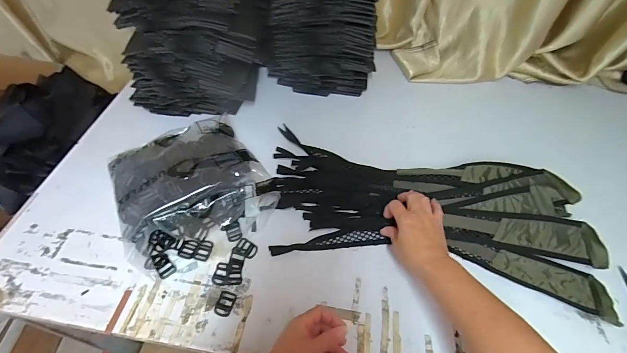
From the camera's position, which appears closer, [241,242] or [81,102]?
[241,242]

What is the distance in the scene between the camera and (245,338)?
1.550 feet

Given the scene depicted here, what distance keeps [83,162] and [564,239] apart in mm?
892

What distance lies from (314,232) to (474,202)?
0.948 ft

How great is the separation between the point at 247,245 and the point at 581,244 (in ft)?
1.843

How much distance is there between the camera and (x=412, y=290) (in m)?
0.519

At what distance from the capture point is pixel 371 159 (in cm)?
68.4

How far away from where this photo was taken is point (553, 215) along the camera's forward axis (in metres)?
0.568

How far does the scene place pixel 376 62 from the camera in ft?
2.916

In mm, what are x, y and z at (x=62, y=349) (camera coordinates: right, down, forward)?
(-824, 568, 1064)

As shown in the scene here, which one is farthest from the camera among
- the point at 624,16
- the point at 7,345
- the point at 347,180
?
the point at 7,345

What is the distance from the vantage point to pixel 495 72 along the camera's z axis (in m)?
0.834

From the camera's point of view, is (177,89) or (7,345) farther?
(7,345)

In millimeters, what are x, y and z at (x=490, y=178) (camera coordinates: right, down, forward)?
(322, 3, 588)

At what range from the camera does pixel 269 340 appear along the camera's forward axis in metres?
0.473

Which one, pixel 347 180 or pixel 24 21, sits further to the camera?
pixel 24 21

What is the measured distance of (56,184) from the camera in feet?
2.036

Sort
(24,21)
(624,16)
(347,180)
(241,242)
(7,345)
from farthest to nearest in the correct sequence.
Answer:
(24,21)
(7,345)
(624,16)
(347,180)
(241,242)

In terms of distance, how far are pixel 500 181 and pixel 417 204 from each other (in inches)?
7.36

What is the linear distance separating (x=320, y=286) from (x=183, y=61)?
0.502m

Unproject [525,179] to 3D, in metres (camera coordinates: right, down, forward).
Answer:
(0.386, 0.006, 0.591)

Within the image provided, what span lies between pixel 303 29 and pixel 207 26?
19.0cm

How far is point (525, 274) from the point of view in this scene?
1.732 feet
